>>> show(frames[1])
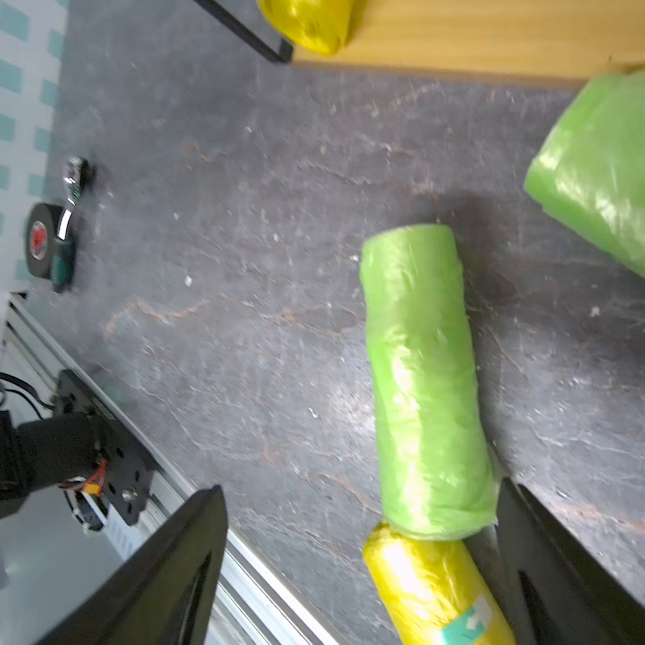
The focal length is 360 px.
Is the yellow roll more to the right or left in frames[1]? right
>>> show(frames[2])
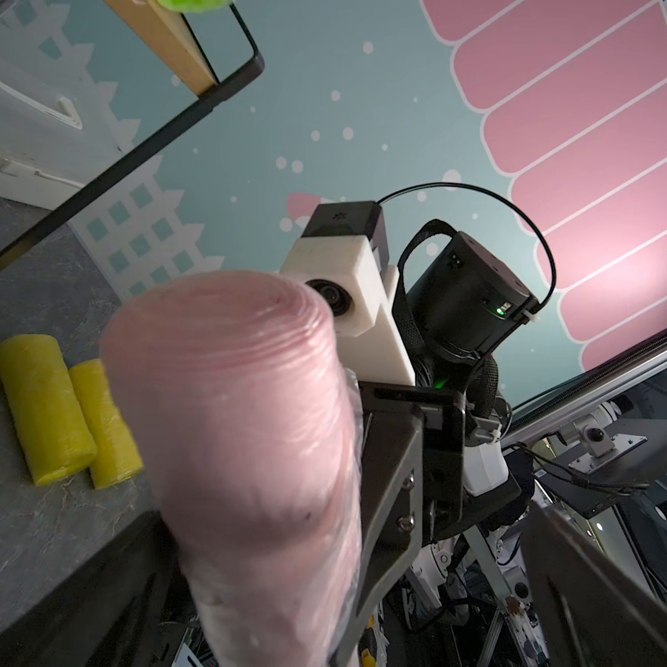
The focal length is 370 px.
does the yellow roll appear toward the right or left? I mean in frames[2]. left
